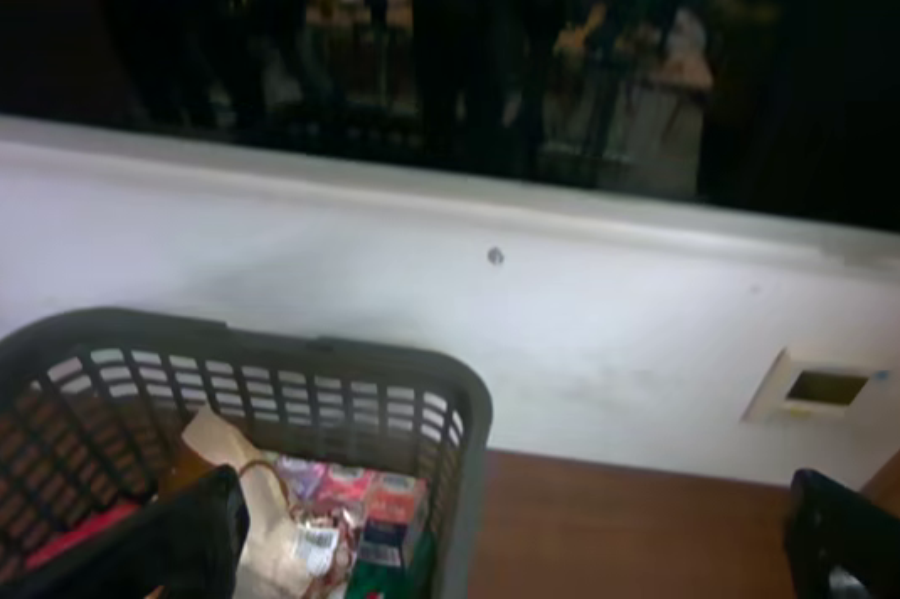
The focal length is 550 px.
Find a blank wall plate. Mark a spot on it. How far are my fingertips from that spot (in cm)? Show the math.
Where the fingertips would meet: pixel (515, 495), depth ≈ 9.5 cm
Blank wall plate: pixel (821, 386), depth ≈ 65.4 cm
Forward = object depth − fingertip depth = 65.4 − 9.5 = 55.9 cm
Right of the fingertips ≈ 36.8 cm
Down from the fingertips ≈ 7.6 cm
Straight-line distance = √(forward² + right² + down²) = √(55.9² + 36.8² + 7.6²) = 67.4 cm
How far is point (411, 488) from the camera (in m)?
0.562
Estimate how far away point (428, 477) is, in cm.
59.2
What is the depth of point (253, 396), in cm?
55.6
